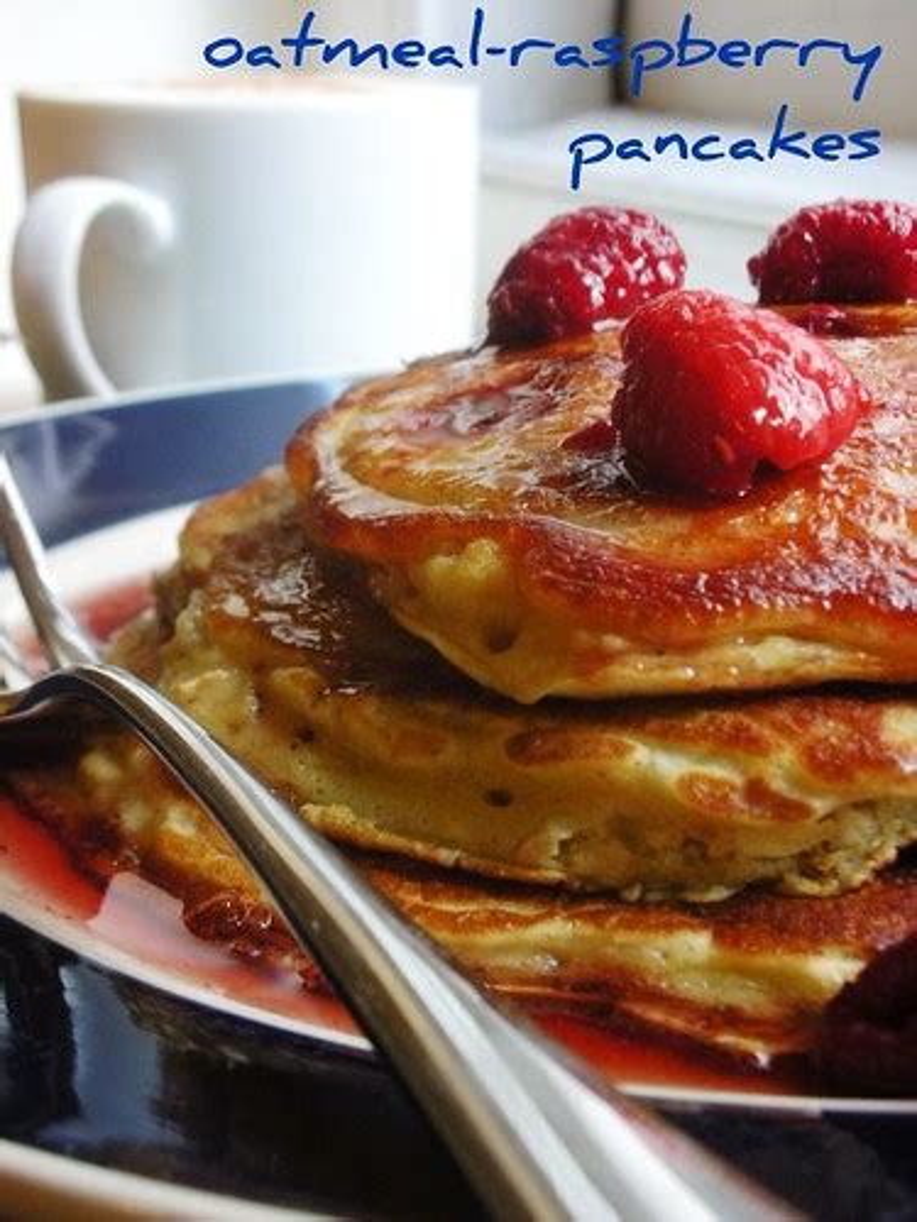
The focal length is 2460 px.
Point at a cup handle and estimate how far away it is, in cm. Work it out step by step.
Pixel: (62, 272)
Endpoints: (50, 397), (101, 179)
Size in pixels = √((101 - 50)² + (397 - 179)²) = 224 px
Actual size ≈ 5.4 cm
Distance = focal length · actual size / size in pixels = 2460 · 5.4 / 224 = 59.3 cm
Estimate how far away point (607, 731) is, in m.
0.374
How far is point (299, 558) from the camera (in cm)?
42.0
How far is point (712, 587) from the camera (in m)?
0.367
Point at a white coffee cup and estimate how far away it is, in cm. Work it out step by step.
Pixel: (243, 228)
Endpoints: (13, 257), (473, 204)
Size in pixels = √((473 - 13)² + (257 - 204)²) = 463 px
Actual size ≈ 11.3 cm
Distance = focal length · actual size / size in pixels = 2460 · 11.3 / 463 = 60.0 cm
